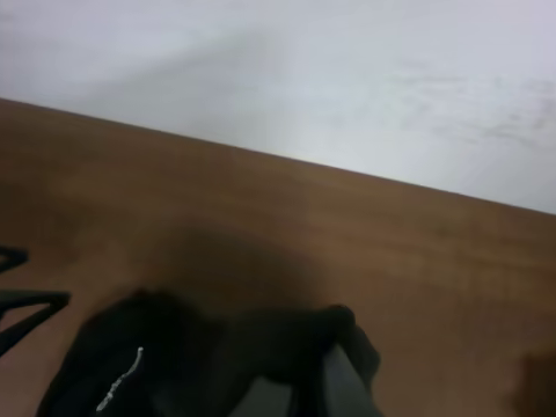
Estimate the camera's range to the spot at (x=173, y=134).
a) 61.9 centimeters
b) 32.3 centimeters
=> a)
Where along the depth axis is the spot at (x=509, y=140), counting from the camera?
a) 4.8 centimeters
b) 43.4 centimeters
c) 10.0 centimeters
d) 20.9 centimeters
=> b)
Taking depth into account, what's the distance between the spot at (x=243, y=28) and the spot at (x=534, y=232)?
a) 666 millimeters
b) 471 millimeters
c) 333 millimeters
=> b)
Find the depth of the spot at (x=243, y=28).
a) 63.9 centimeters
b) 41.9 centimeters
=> b)
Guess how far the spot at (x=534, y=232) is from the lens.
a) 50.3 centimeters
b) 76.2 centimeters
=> a)
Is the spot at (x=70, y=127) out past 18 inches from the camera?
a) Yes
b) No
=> a)
